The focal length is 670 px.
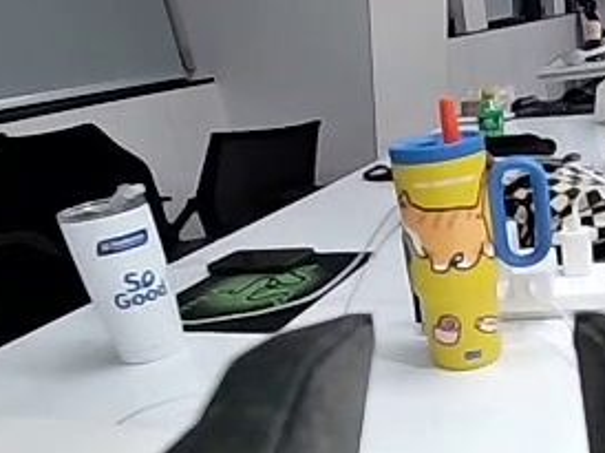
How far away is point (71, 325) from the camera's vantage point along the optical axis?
0.965 m

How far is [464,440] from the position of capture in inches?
18.98

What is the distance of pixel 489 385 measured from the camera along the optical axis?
1.822 feet

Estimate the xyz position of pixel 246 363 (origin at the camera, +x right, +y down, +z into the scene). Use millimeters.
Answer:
(-7, 16, 81)

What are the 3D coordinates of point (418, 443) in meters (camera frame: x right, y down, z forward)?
(0.087, 0.167, 0.498)

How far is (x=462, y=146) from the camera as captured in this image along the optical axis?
1.778ft

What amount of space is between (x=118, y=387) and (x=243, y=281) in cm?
30.6

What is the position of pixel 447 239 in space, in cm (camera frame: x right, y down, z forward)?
(12.0, 1.0, 55.7)

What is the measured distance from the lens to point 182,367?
2.457ft

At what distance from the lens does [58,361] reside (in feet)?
2.787

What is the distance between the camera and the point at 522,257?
57.9 cm

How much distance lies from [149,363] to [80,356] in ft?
0.347

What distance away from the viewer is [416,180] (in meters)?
0.553

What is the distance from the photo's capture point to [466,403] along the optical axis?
53.5 centimetres
